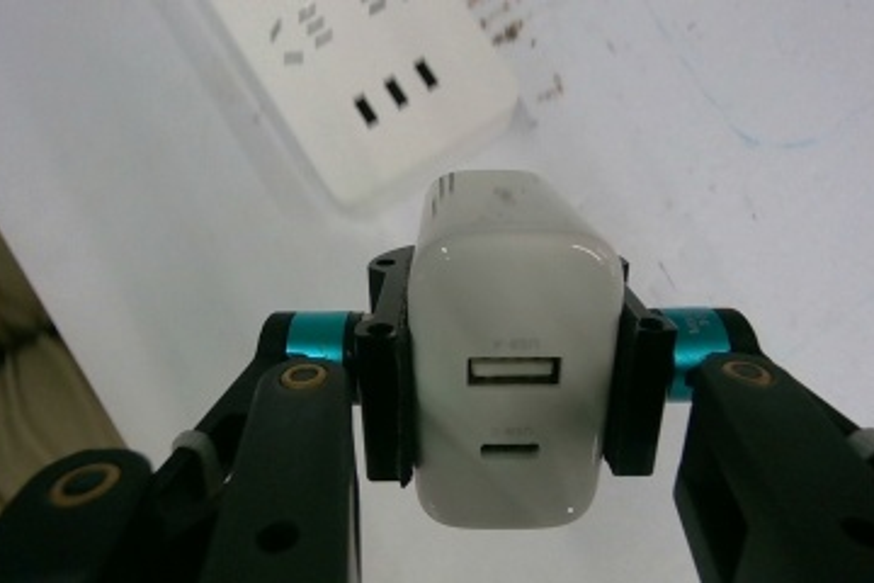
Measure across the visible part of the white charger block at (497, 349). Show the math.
Actual span ≈ 3.2 cm
Edge pixels: (413, 349), (615, 349)
Span in the image = 615 − 413 = 202 px
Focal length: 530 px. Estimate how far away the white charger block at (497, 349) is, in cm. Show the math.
Distance = focal length × actual span / span in the image = 530 × 3.2 / 202 = 8.4 cm
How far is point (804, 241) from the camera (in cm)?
23.5
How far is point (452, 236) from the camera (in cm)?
7.8
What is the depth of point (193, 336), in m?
0.23
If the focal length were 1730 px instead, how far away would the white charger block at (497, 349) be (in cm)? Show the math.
Distance = focal length × actual span / span in the image = 1730 × 3.2 / 202 = 27.4 cm
